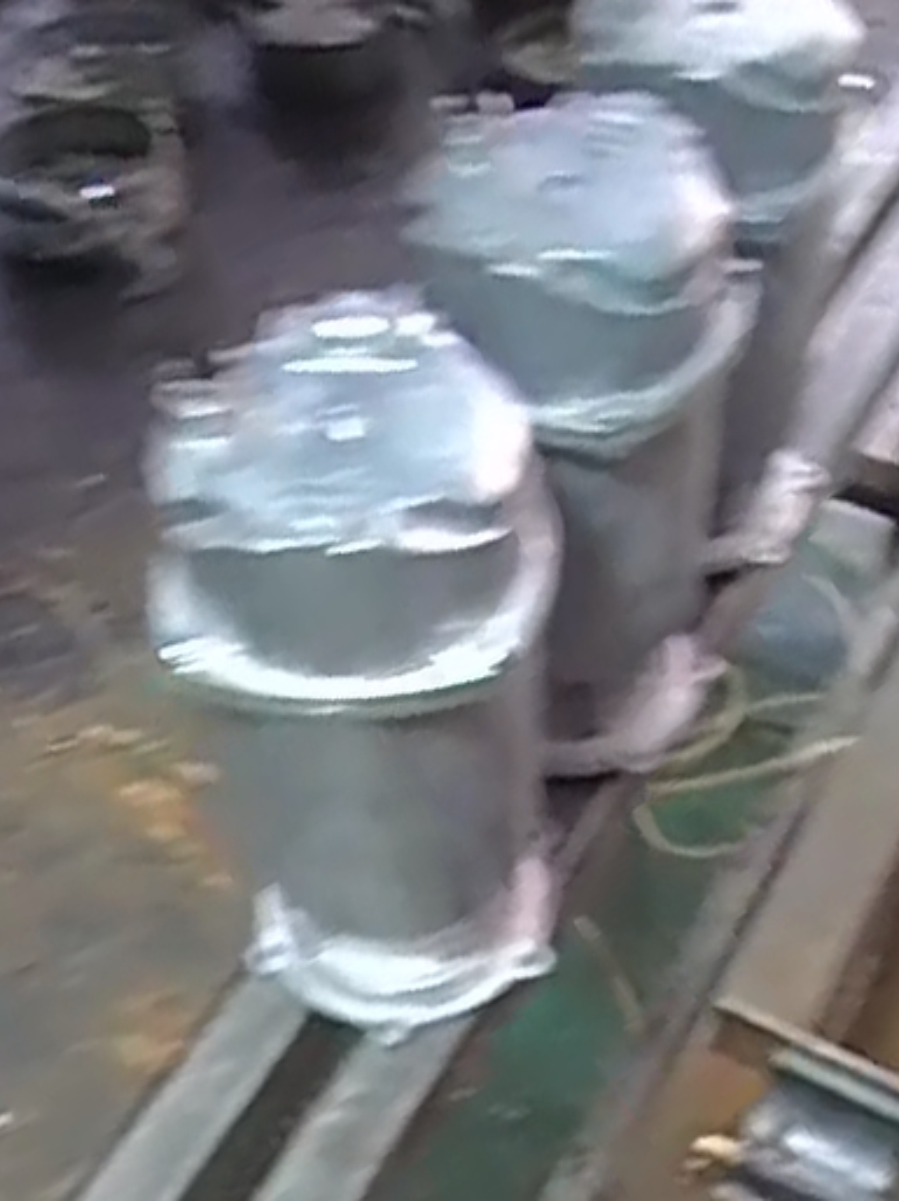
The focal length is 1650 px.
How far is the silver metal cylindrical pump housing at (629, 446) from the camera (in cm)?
73.0
